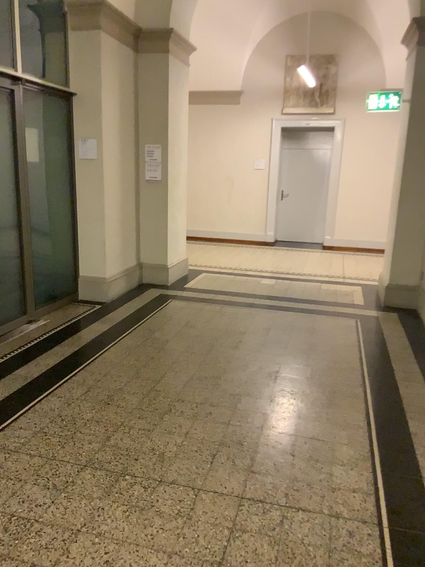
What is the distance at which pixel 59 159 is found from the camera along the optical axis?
4.82 m

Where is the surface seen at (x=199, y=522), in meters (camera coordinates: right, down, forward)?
(-0.05, 1.05, 2.01)

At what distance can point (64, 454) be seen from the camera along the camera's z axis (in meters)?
2.44

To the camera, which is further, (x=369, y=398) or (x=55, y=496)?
(x=369, y=398)

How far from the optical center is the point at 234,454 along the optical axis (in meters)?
2.50

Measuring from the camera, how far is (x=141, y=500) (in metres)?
2.13

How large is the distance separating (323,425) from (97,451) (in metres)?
1.31

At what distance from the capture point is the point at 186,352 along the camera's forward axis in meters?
3.85

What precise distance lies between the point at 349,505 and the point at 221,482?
60 cm

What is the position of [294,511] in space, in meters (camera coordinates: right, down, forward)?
(0.37, 1.04, 2.09)

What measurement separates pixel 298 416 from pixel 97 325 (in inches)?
87.3

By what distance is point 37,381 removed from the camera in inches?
128

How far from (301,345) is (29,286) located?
259cm

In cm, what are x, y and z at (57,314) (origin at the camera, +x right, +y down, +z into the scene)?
(-152, 37, 466)

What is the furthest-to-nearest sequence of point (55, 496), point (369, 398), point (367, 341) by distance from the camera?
point (367, 341), point (369, 398), point (55, 496)

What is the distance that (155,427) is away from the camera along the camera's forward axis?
273cm

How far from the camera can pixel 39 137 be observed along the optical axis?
175 inches

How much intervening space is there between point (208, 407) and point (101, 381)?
81 centimetres

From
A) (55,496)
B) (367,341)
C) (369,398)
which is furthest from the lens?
(367,341)

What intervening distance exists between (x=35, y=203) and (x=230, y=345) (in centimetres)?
228

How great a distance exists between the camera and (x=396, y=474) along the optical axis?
2.39 m
